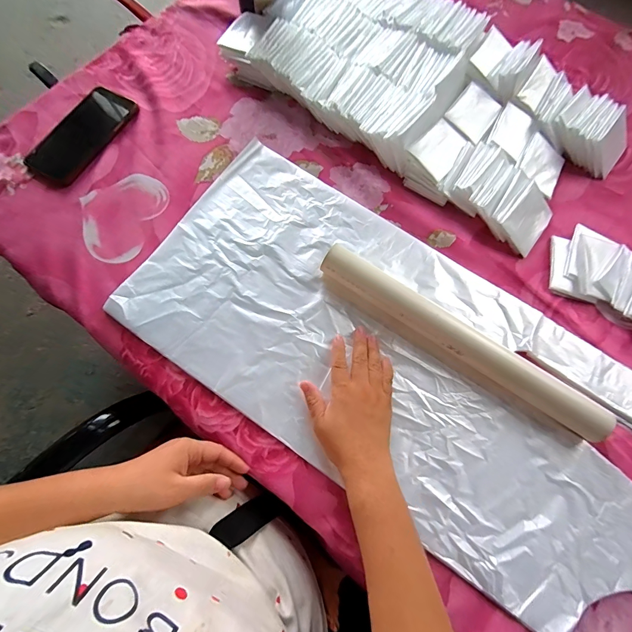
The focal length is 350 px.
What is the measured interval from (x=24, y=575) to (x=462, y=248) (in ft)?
1.651

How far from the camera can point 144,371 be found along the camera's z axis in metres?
0.409

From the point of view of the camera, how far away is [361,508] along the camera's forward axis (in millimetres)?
313

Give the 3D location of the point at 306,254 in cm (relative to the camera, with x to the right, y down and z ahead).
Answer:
(-1.3, -7.9, 44.8)

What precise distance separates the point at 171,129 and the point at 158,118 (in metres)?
0.025

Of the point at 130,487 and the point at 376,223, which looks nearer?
the point at 130,487

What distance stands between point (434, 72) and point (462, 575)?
1.999 feet

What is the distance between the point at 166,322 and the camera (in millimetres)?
416

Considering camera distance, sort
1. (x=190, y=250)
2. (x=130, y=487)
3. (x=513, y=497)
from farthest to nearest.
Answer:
(x=190, y=250) → (x=513, y=497) → (x=130, y=487)

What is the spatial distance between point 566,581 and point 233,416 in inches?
14.88

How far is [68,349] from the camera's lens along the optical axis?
0.990 meters

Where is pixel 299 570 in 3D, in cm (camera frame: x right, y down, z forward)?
(-1.8, 27.4, 37.4)

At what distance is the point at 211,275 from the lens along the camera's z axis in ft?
1.433

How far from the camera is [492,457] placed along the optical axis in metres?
0.383

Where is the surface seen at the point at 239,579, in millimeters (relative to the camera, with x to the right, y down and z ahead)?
(-65, 226, 298)

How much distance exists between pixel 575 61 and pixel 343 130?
1.352ft

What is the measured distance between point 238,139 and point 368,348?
35.3cm

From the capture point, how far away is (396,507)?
31.7 centimetres

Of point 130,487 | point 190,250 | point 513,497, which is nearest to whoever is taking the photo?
point 130,487

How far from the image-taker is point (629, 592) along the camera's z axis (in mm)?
347

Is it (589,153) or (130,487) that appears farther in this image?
(589,153)

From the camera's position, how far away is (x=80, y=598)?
19.7cm
